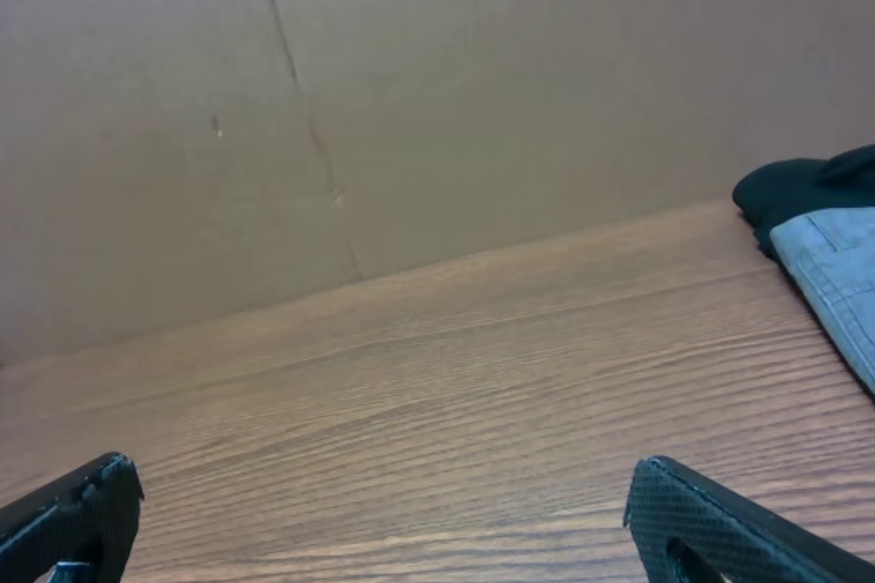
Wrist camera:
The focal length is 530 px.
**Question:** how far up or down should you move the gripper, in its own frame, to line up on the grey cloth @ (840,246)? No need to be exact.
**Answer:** down by 0.05 metres

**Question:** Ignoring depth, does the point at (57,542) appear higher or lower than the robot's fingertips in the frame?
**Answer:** lower

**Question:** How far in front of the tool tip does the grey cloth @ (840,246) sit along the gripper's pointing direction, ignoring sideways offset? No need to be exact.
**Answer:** 0.28 metres

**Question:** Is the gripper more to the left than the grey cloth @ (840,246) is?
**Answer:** yep

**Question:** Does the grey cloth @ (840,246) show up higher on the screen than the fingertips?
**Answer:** yep

